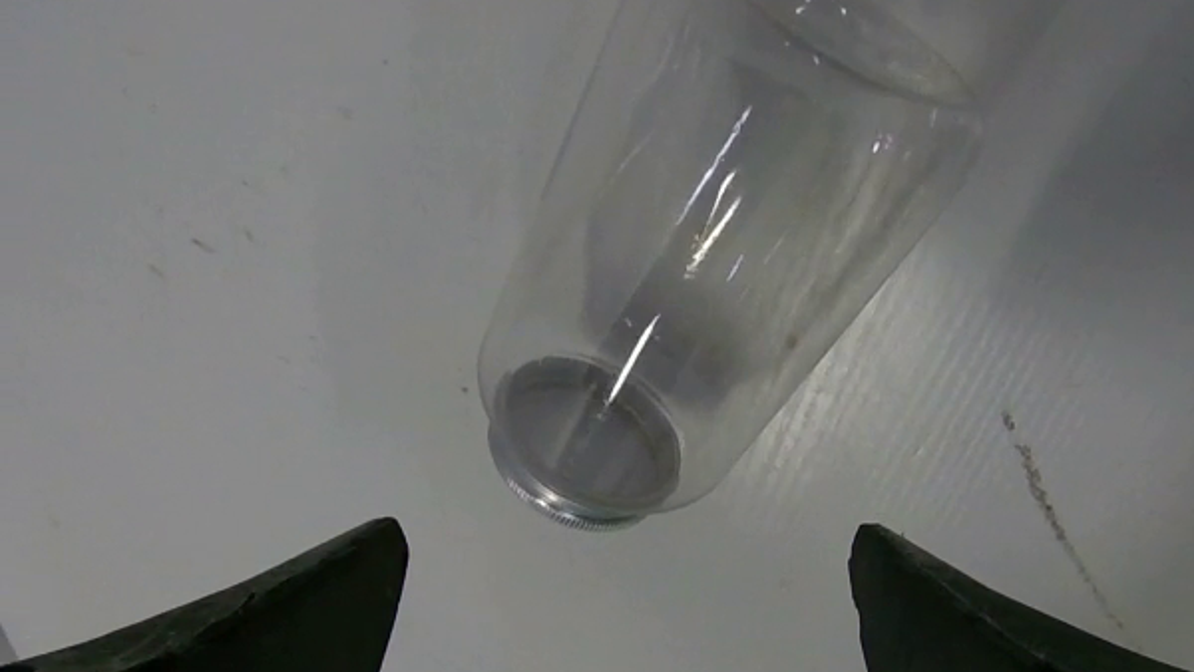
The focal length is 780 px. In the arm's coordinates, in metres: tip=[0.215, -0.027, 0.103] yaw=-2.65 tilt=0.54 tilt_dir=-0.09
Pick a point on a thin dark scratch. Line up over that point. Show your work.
Thin dark scratch: pixel (1023, 448)
Spot straight below the gripper: (782, 351)
Offset right in the picture ≈ 0.066 m
Offset up in the picture ≈ -0.015 m
Picture right, in the arm's axes = (cos(yaw), sin(yaw)) = (cos(-2.65), sin(-2.65)) = (-0.882, -0.472)
Picture up, in the arm's axes = (-sin(yaw), cos(yaw)) = (0.472, -0.882)
Move = offset right * picture right + offset up * picture up = 0.066 * (-0.882, -0.472) + (-0.015) * (0.472, -0.882) = (-0.065, -0.018) m
Goal = tip + move = (0.215, -0.027) + (-0.065, -0.018) = (0.150, -0.045) m
Length of the move = sqrt((-0.065)^2 + (-0.018)^2) = 0.067 m
Lined up already (within 0.02 m)? 0.067 >= 0.02, so no
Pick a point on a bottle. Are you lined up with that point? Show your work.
Bottle: pixel (771, 138)
Spot straight below the gripper: (782, 351)
Offset right in the picture ≈ -0.009 m
Offset up in the picture ≈ 0.056 m
Picture right, in the arm's axes = (cos(yaw), sin(yaw)) = (cos(-2.65), sin(-2.65)) = (-0.882, -0.472)
Picture up, in the arm's axes = (-sin(yaw), cos(yaw)) = (0.472, -0.882)
Move = offset right * picture right + offset up * picture up = -0.009 * (-0.882, -0.472) + 0.056 * (0.472, -0.882) = (0.034, -0.045) m
Goal = tip + move = (0.215, -0.027) + (0.034, -0.045) = (0.249, -0.072) m
Length of the move = sqrt(0.034^2 + (-0.045)^2) = 0.056 m
Lined up (within 0.02 m)? 0.056 >= 0.02, so no
